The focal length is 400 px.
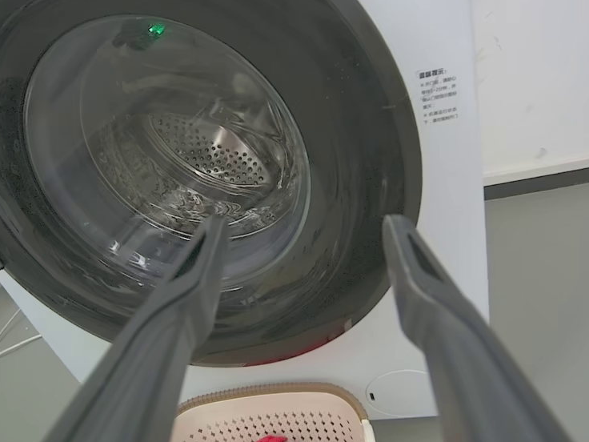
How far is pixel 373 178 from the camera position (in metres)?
0.34

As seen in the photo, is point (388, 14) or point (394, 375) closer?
point (388, 14)

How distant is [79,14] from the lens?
1.076 feet

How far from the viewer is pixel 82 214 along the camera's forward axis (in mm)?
471

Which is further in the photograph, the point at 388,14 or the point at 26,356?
the point at 26,356

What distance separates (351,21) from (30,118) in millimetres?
340

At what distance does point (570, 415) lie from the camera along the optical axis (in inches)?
21.77

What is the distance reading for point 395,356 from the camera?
523 mm

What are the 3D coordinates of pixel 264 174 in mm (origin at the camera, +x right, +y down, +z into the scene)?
(-35, -54, 454)

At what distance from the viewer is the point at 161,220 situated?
497mm

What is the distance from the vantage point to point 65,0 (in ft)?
1.04

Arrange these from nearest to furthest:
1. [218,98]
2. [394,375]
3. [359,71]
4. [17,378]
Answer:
[359,71], [218,98], [394,375], [17,378]

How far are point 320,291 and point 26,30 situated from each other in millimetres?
368

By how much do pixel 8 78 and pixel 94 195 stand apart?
0.15 metres

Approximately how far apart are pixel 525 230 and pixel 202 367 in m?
0.77

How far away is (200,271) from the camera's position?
98 mm

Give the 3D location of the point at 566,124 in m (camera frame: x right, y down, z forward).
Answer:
(0.640, -0.228, 0.909)

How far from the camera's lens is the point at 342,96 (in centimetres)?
31.0

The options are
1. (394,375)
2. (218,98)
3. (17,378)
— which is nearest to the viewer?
(218,98)

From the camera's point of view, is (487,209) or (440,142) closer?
(440,142)

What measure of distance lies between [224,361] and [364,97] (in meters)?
0.37

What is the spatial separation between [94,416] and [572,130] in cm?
112.2

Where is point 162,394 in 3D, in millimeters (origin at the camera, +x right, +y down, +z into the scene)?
(-25, 33, 76)
